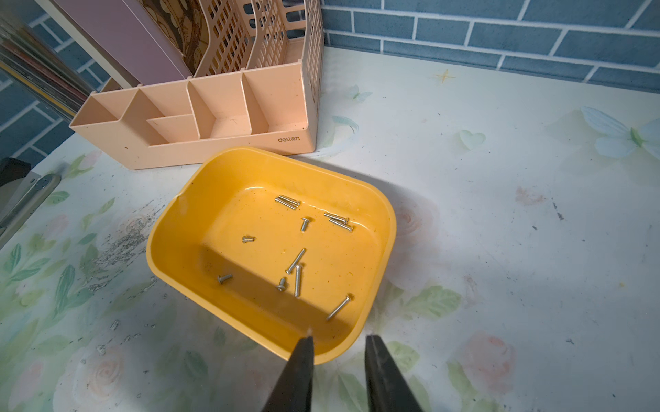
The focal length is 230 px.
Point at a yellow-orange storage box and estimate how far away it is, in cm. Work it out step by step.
Position in the image: (387, 227)
Opposite edges: (229, 323), (325, 169)
Size in the image = √((325 − 229)² + (323 − 169)²) = 181 px
Physical size ≈ 17.0 cm
Depth = focal length × physical size / size in the image = 230 × 17.0 / 181 = 21.6 cm
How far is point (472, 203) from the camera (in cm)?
29.3
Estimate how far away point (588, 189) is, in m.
0.282
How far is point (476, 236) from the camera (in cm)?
27.2
